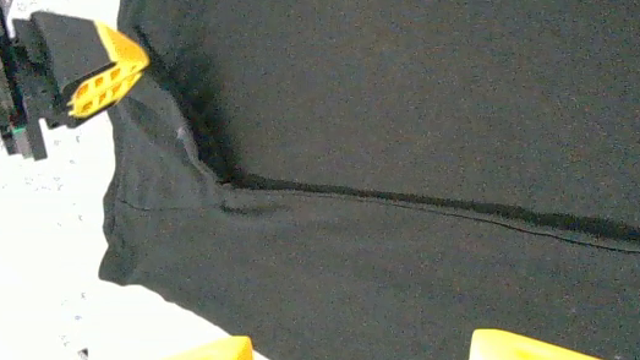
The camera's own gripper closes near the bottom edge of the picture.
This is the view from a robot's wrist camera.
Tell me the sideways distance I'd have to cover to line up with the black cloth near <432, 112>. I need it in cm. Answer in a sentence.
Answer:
I need to move sideways to line up with the black cloth near <432, 112>, and the move is 3.7 centimeters right.
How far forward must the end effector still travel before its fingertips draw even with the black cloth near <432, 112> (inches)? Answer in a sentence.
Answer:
The along-axis distance from the fingertips to the black cloth near <432, 112> works out to 6.2 inches.
